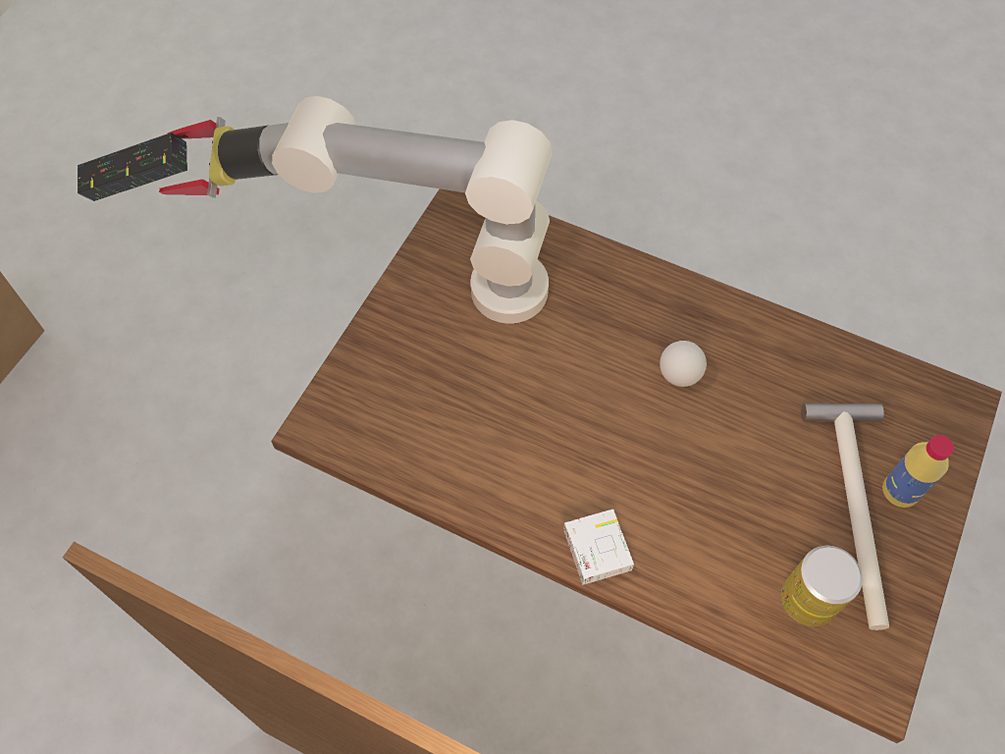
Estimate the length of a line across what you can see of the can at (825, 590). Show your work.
Actual size: about 7.0 cm
Endpoints: (799, 564), (842, 607)
Apparent size = sqrt((842 - 799)^2 + (607 - 564)^2) = 61 px
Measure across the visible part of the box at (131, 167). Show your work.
Actual size: about 5.8 cm
Endpoints: (125, 148), (138, 186)
Apparent size = sqrt((138 - 125)^2 + (186 - 148)^2) = 40 px
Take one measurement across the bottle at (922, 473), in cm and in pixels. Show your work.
Actual size: about 5.1 cm
Endpoints: (904, 456), (934, 484)
Apparent size = sqrt((934 - 904)^2 + (484 - 456)^2) = 41 px
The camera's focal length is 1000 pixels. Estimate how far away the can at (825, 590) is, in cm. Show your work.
Depth = focal length * actual size / apparent size = 1000 * 7.0 / 61 = 114.8 cm
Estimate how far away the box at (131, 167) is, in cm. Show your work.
Depth = focal length * actual size / apparent size = 1000 * 5.8 / 40 = 145.0 cm
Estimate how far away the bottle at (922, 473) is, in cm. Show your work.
Depth = focal length * actual size / apparent size = 1000 * 5.1 / 41 = 124.4 cm
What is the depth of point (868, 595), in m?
1.302
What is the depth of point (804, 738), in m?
1.997
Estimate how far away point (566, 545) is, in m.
1.354
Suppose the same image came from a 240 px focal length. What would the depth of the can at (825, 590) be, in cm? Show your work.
Depth = focal length * actual size / apparent size = 240 * 7.0 / 61 = 27.5 cm
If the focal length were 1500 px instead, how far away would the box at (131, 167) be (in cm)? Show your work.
Depth = focal length * actual size / apparent size = 1500 * 5.8 / 40 = 217.5 cm
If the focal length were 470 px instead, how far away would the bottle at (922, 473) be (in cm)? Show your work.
Depth = focal length * actual size / apparent size = 470 * 5.1 / 41 = 58.5 cm
